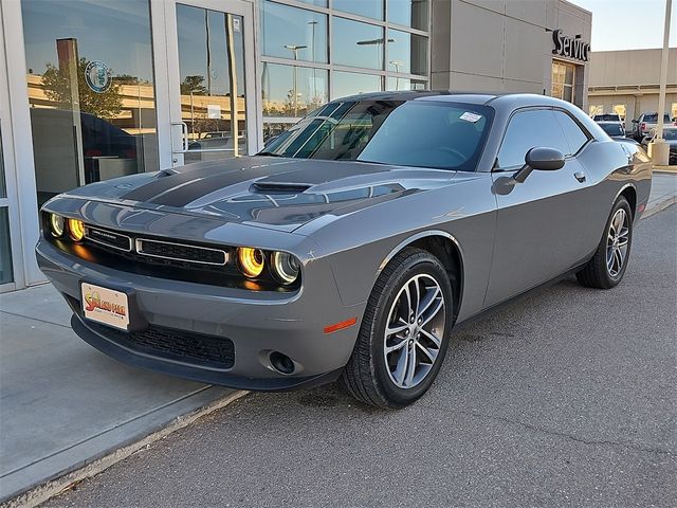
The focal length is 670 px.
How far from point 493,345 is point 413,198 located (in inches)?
58.9

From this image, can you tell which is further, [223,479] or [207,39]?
[207,39]

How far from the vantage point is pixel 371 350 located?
300cm

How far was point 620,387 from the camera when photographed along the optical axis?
3600 mm

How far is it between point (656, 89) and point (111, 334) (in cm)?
6039

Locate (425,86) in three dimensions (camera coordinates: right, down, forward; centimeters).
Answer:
(161, -309, 1243)

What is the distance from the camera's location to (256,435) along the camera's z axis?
3057 millimetres

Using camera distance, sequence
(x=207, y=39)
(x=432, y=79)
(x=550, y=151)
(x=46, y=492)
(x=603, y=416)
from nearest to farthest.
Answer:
(x=46, y=492) < (x=603, y=416) < (x=550, y=151) < (x=207, y=39) < (x=432, y=79)

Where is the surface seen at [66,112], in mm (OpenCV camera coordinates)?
(-2580, -1337, 6383)

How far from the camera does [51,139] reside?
6086 millimetres

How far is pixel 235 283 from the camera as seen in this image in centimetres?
276

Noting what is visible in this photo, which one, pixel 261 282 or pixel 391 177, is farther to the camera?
pixel 391 177

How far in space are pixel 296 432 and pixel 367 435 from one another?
1.07 feet

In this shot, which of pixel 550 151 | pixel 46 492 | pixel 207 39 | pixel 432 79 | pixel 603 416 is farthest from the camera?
pixel 432 79

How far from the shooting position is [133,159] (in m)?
6.91

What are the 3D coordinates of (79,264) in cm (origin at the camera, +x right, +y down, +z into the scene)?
(-123, 5, 322)

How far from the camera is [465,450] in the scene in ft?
9.58

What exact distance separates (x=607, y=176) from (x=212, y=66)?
4405 millimetres

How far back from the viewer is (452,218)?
3377 mm

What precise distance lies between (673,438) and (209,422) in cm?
211

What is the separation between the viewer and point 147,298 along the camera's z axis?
283cm

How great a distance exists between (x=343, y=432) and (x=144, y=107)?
480cm

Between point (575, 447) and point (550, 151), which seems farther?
point (550, 151)
